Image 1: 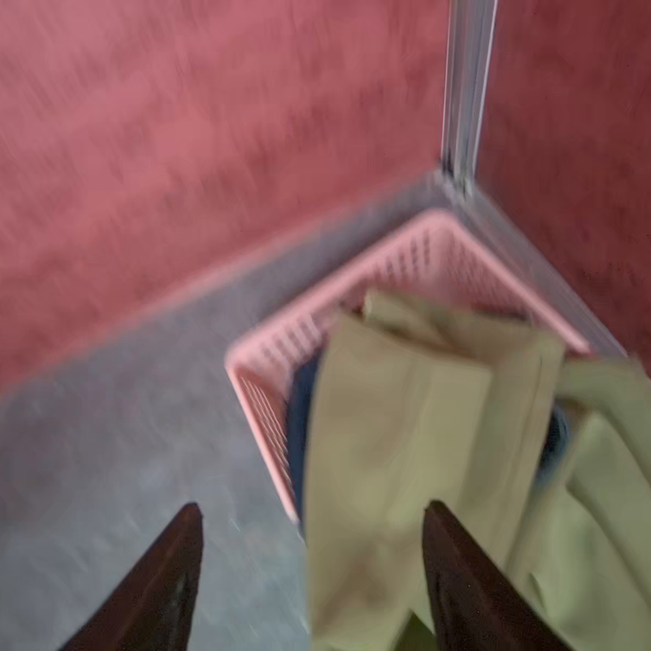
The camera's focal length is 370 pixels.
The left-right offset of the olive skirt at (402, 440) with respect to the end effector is 5.7 centimeters right.
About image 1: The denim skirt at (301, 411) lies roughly 23.4 centimeters from the fingertips.
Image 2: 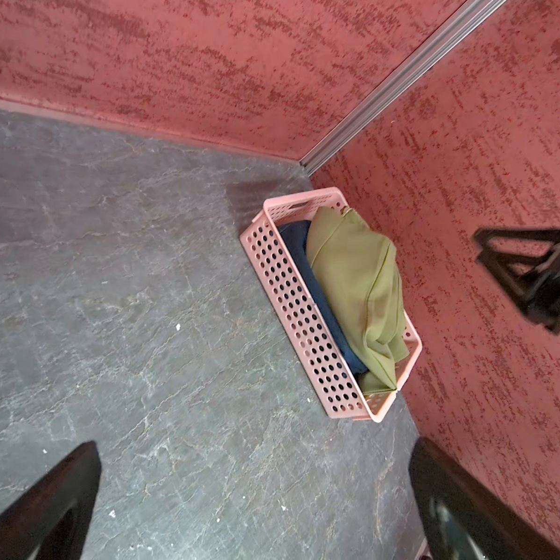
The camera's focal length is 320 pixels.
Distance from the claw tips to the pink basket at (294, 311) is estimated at 39.3 centimeters.
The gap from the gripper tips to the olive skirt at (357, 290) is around 37.7 centimeters.
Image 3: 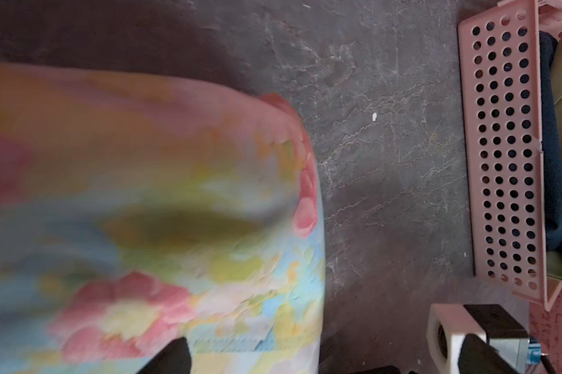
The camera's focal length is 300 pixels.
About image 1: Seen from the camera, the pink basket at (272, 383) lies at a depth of 39.8 centimeters.
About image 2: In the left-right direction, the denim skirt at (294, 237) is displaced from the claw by 6.3 centimeters right.
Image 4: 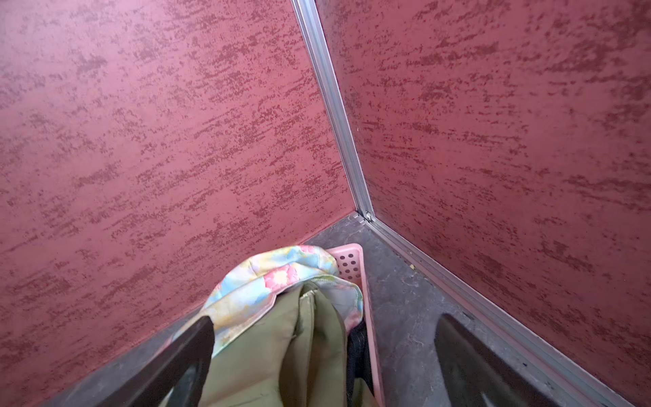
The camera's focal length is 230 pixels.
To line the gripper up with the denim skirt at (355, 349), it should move 3.7 centimeters right and 16.4 centimeters down.
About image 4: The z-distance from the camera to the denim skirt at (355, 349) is 25.3 centimeters.
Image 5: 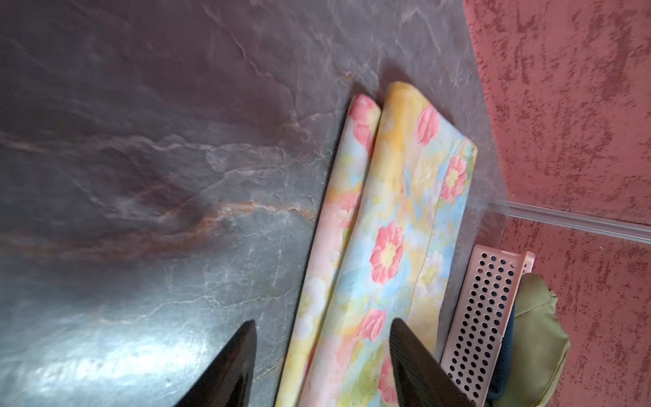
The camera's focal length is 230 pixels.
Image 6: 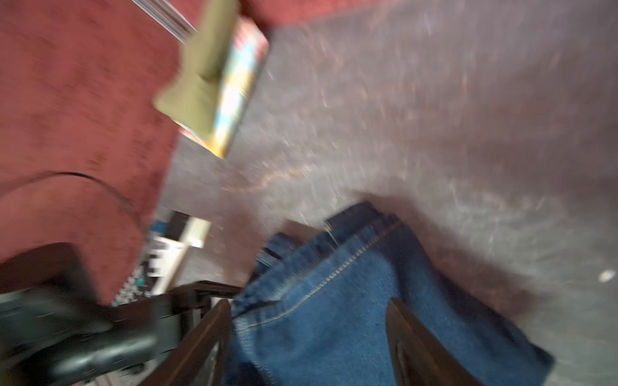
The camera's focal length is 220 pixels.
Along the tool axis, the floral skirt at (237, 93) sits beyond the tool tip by 36.7 centimeters.
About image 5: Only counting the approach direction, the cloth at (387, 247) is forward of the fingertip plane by 8.1 centimeters.
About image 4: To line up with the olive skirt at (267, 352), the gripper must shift left.
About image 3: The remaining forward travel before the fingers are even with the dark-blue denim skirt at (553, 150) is 22.7 centimeters.
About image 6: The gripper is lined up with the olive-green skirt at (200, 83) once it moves 18.6 centimeters left and 7.4 centimeters up.
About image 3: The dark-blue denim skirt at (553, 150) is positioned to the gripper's right.
